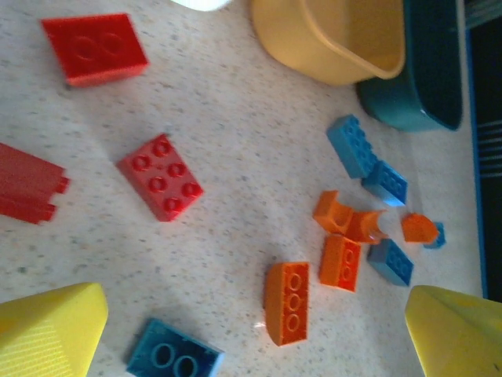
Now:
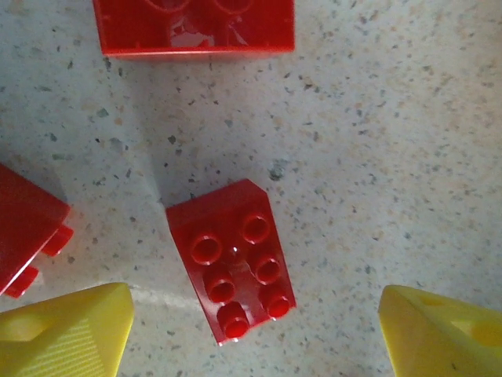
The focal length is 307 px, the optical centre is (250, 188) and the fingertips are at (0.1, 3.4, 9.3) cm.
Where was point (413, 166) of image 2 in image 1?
[241, 115]
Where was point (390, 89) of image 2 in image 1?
[208, 79]
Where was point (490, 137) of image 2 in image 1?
[276, 93]
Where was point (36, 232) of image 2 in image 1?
[46, 183]
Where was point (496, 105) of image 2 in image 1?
[269, 76]
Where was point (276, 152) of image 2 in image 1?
[163, 122]
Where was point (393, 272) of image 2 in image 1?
[260, 177]
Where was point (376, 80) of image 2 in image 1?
[199, 76]
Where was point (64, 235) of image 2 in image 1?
[65, 184]
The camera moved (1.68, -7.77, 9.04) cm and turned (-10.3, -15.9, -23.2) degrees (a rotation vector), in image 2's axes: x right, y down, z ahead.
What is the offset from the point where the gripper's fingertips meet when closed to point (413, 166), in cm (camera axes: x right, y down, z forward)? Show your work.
In image 1: (241, 115)
Lens distortion: small
Without the rotation = (241, 115) rotated by (10.3, 15.9, 23.2) degrees = (373, 71)
Parallax in y = 71 - 166 = -95 px
Pixels from centre = 71 - 188 = -117 px
Depth = (focal length × move down - pixels from centre × move ahead) / parallax = (307 × (-7.77) - (-117) × 9.04) / (-95) = (-2385.39 - (-1057.68)) / (-95) = -1327.71 / (-95) = 14.0 cm
Right of the camera = (x - centre x) × depth / focal length = (413 - 250) × 14.0 / 307 = 7.4 cm
Down from the camera = (y - centre y) × depth / focal length = (166 - 188) × 14.0 / 307 = -1.0 cm
Offset = (right, down, depth) - fingertips = (7.4, -1.0, 14.0) - (0.1, 3.4, 9.3) = (7.3, -4.4, 4.7) cm
Between the fingers? no
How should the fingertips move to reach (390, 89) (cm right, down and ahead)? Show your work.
In image 1: (208, 79)
Lens distortion: small
Without the rotation = (208, 79) rotated by (10.3, 15.9, 23.2) degrees = (356, 19)
Parallax in y = 19 - 89 = -70 px
Pixels from centre = 19 - 188 = -169 px
Depth = (focal length × move down - pixels from centre × move ahead) / parallax = (307 × (-7.77) - (-169) × 9.04) / (-70) = (-2385.39 - (-1527.76)) / (-70) = -857.63 / (-70) = 12.3 cm
Right of the camera = (x - centre x) × depth / focal length = (390 - 250) × 12.3 / 307 = 5.6 cm
Down from the camera = (y - centre y) × depth / focal length = (89 - 188) × 12.3 / 307 = -4.0 cm
Offset = (right, down, depth) - fingertips = (5.6, -4.0, 12.3) - (0.1, 3.4, 9.3) = (5.5, -7.4, 3.0) cm
Between the fingers? no
